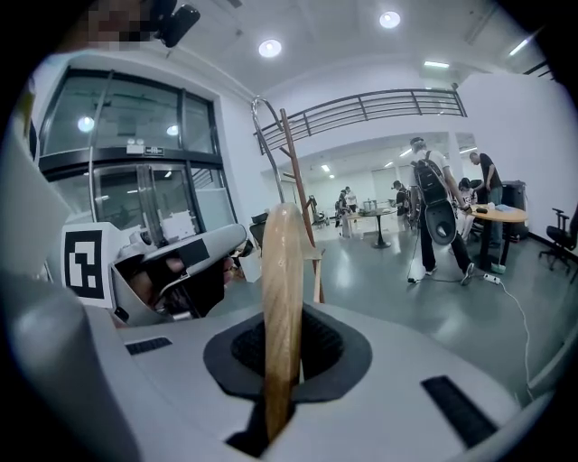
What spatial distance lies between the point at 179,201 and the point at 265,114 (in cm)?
393.4

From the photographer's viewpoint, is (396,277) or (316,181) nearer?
(396,277)

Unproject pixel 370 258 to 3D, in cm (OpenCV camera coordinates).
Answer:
(154.6, 50.9, 249.6)

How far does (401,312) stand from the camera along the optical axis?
3.720 ft

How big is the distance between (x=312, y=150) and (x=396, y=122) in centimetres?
235.2

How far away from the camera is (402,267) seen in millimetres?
1876

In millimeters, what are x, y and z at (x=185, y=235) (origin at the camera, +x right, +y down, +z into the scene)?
(-2025, 38, 2189)

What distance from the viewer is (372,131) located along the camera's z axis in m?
2.676

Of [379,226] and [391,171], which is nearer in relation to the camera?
[379,226]

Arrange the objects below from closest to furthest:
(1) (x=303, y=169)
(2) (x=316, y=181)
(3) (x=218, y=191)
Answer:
(3) (x=218, y=191) → (1) (x=303, y=169) → (2) (x=316, y=181)

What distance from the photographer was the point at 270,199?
178.44 inches

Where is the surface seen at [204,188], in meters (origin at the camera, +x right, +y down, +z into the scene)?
(-2.056, -1.044, 2.767)

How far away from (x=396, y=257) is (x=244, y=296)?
2886mm

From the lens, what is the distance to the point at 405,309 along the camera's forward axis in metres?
1.157

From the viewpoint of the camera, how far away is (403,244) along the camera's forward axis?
8.685ft

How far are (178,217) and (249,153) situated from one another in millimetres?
2745

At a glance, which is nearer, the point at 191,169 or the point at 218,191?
the point at 191,169

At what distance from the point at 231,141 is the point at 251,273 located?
335.4cm

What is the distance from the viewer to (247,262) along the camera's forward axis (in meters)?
2.539

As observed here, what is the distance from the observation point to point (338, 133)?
3.047 metres

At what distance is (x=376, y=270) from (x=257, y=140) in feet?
16.478

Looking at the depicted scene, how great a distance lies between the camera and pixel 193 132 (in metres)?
2.441

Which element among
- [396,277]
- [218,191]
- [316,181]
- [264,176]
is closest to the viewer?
[396,277]
